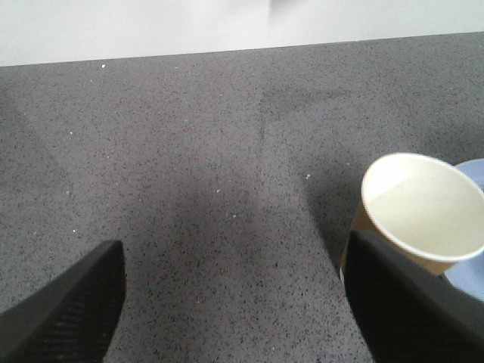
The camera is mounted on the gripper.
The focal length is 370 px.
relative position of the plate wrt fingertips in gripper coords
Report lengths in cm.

21.5 centimeters to the right, 15.2 centimeters down, 18.4 centimeters forward.

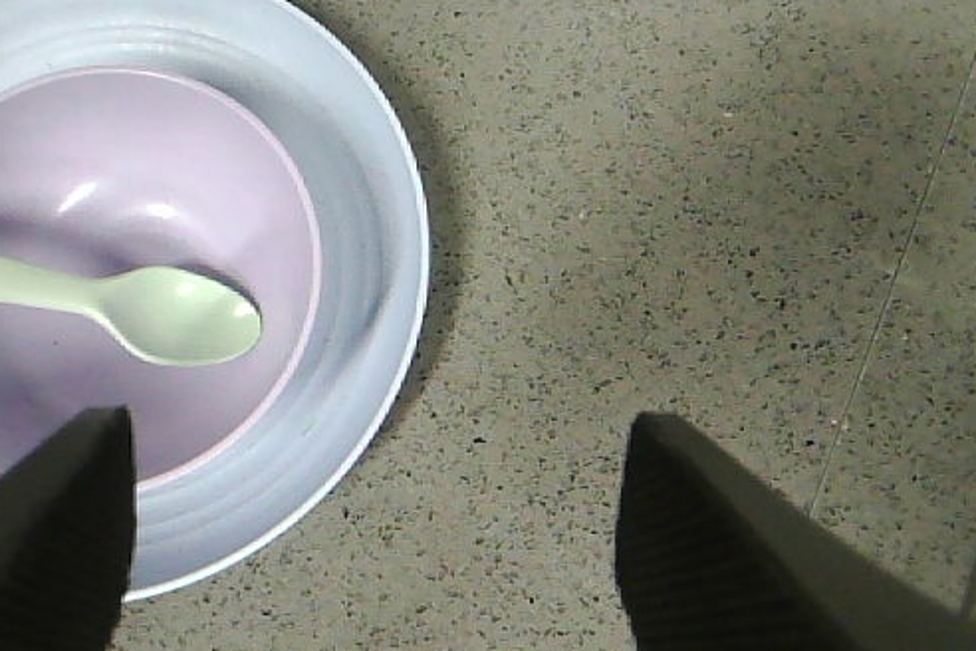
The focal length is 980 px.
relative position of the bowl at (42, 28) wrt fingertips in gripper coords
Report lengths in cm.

12.7 centimeters to the left, 0.9 centimeters up, 27.7 centimeters forward.

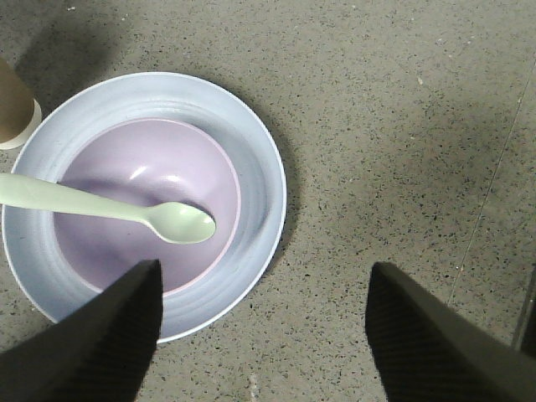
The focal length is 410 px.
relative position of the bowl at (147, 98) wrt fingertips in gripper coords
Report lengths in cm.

10.6 centimeters to the left, 1.0 centimeters up, 28.0 centimeters forward.

